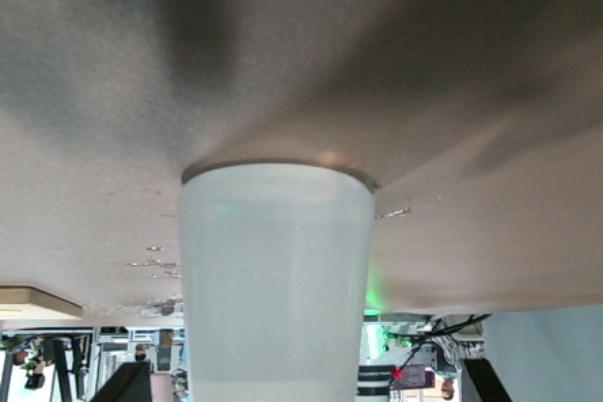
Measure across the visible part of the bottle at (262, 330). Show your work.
True span: about 5.7 cm
Edges: (186, 330), (360, 330)
Apparent span = 360 - 186 = 174 px
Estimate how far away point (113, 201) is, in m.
0.210
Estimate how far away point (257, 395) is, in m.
0.152
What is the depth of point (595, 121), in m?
0.139
